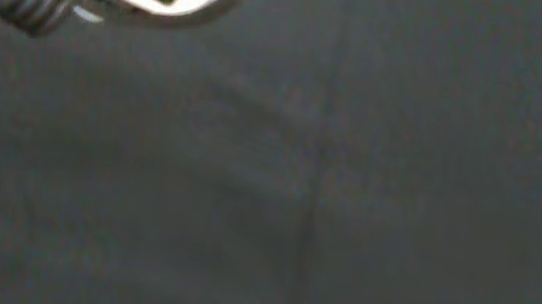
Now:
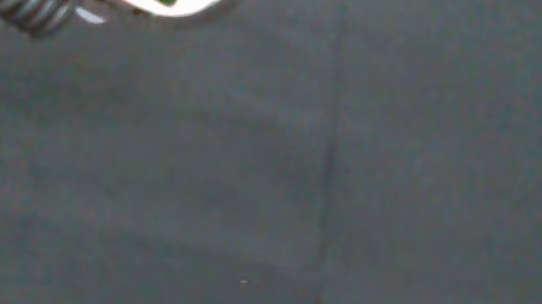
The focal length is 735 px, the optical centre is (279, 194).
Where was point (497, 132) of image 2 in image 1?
[460, 210]
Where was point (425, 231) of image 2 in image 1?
[390, 298]
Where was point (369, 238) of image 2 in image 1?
[339, 301]
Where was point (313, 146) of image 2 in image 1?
[293, 210]
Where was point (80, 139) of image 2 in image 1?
[77, 187]
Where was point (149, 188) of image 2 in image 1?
[139, 239]
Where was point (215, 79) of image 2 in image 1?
[208, 139]
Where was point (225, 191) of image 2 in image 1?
[209, 246]
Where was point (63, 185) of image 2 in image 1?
[58, 230]
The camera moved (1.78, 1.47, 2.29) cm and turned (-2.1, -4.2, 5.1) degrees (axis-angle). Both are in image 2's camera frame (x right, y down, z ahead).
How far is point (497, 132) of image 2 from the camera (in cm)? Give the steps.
Match in image 1: (460, 210)
Lens distortion: small
Without the rotation = (460, 210) rotated by (2.1, 4.2, -5.1) degrees = (518, 164)
Parallax in y = 164 - 132 = 32 px
Pixels from centre = 164 - 194 = -30 px
Depth = (focal length * move down - pixels from centre * move ahead) / parallax = (735 * 1.47 - (-30) * 2.29) / 32 = (1080.45 - (-68.7)) / 32 = 1149.15 / 32 = 35.9 cm
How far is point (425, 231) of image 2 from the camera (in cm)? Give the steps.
Match in image 1: (390, 298)
Lens distortion: small
Without the rotation = (390, 298) rotated by (2.1, 4.2, -5.1) degrees = (453, 259)
Parallax in x = 453 - 425 = 28 px
Pixels from centre = 453 - 279 = 174 px
Depth = (focal length * move right - pixels from centre * move ahead) / parallax = (735 * 1.78 - 174 * 2.29) / 28 = (1308.3 - 398.46) / 28 = 909.84 / 28 = 32.5 cm
